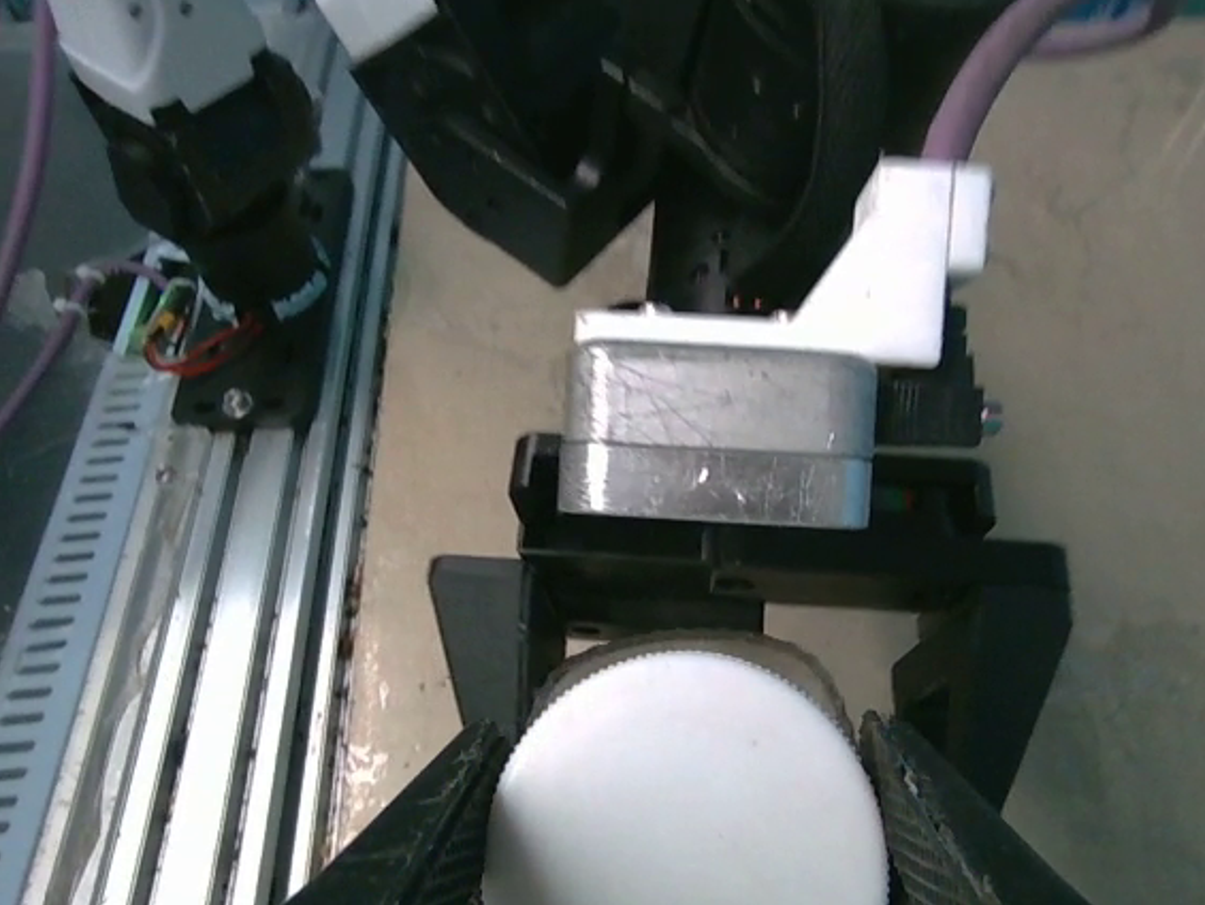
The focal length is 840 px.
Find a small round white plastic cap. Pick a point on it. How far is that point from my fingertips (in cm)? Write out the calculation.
Where the fingertips would meet: pixel (689, 762), depth: about 9.6 cm
Small round white plastic cap: pixel (687, 839), depth: about 8.0 cm
Forward = object depth - fingertip depth = 8.0 - 9.6 = -1.6 cm
Right of the fingertips: about 0.0 cm
Down from the fingertips: about 0.2 cm
Total distance = sqrt(forward^2 + right^2 + down^2) = sqrt((-1.6)^2 + 0.0^2 + 0.2^2) = 1.6 cm
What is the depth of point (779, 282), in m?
0.19
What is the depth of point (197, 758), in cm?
34.7
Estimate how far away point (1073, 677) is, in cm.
37.4
